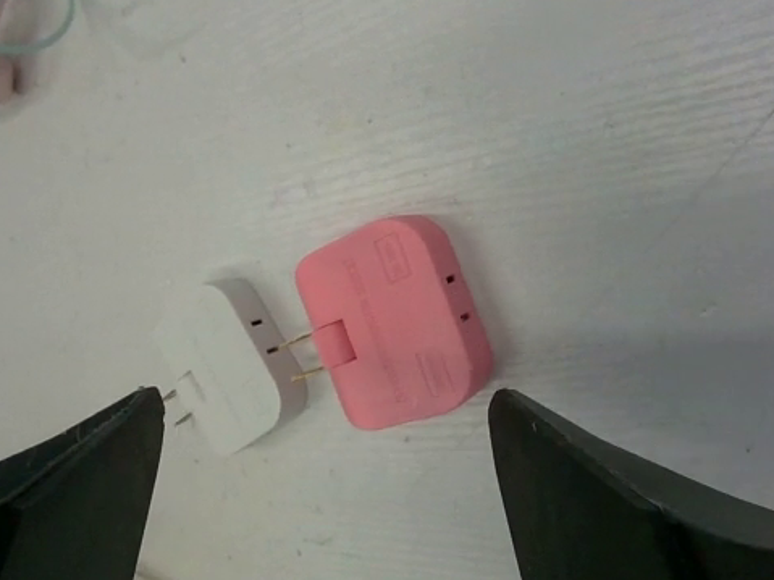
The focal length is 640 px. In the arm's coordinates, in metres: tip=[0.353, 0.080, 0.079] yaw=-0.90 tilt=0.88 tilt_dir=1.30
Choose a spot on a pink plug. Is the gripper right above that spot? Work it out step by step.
Pink plug: at (399, 335)
Going straight down, the gripper lands at: (438, 355)
Error right in the picture ≈ -0.013 m
Error up in the picture ≈ 0.004 m
Picture right, in the arm's axes = (cos(yaw), sin(yaw)) = (cos(-0.90), sin(-0.90)) = (0.622, -0.783)
Picture up, in the arm's axes = (-sin(yaw), cos(yaw)) = (0.783, 0.622)
Move = error right × picture right + error up × picture up = -0.013 × (0.622, -0.783) + 0.004 × (0.783, 0.622) = (-0.005, 0.013) m
Target = tip + move = (0.353, 0.080) + (-0.005, 0.013) = (0.348, 0.093) m
Distance to move = √((-0.005)² + 0.013²) = 0.014 m
Lined up (within 0.02 m)? 0.014 < 0.02, so yes
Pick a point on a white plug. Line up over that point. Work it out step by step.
White plug: at (241, 386)
Going straight down, the gripper lands at: (438, 355)
Error right in the picture ≈ -0.084 m
Error up in the picture ≈ -0.025 m
Picture right, in the arm's axes = (cos(yaw), sin(yaw)) = (cos(-0.90), sin(-0.90)) = (0.622, -0.783)
Picture up, in the arm's axes = (-sin(yaw), cos(yaw)) = (0.783, 0.622)
Move = error right × picture right + error up × picture up = -0.084 × (0.622, -0.783) + (-0.025) × (0.783, 0.622) = (-0.072, 0.050) m
Target = tip + move = (0.353, 0.080) + (-0.072, 0.050) = (0.281, 0.130) m
Distance to move = √((-0.072)² + 0.050²) = 0.088 m
Lined up before the move (within 0.02 m)? 0.088 ≥ 0.02, so no
